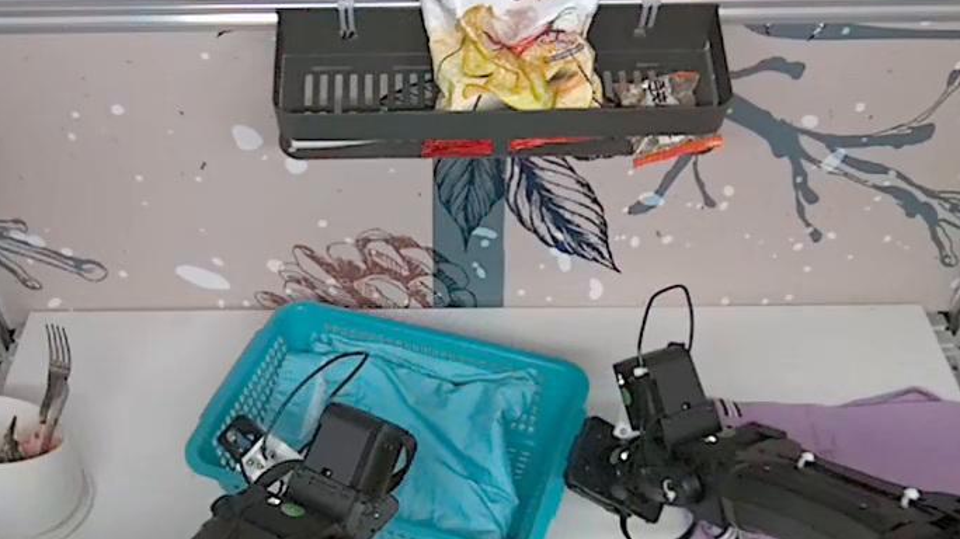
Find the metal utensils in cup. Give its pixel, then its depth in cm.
(42, 435), 102.0 cm
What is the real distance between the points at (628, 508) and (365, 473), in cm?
30.5
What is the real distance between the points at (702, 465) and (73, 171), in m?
0.757
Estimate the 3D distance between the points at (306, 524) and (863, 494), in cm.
35.3
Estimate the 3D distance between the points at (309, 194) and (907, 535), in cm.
77.7
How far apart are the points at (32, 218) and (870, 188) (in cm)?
96.3
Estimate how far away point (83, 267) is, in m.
1.224
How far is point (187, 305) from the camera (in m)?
1.253
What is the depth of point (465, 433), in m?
1.034
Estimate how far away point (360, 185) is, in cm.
115.2
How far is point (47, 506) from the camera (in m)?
0.994
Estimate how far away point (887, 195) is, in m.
1.181
